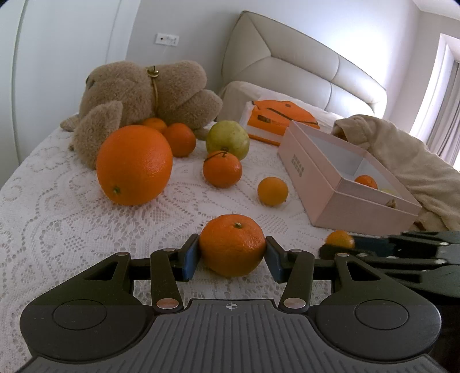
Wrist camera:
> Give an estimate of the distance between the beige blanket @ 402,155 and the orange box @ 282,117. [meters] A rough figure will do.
I'd say 0.28 m.
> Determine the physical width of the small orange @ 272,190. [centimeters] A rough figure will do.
4 cm
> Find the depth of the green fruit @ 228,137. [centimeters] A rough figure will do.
It's about 26 cm away.
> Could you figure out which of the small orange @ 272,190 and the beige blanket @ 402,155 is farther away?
The beige blanket is the more distant one.
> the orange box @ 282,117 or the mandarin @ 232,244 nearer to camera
Pretty sure it's the mandarin.
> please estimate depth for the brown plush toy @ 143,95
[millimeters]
That's 247 mm.
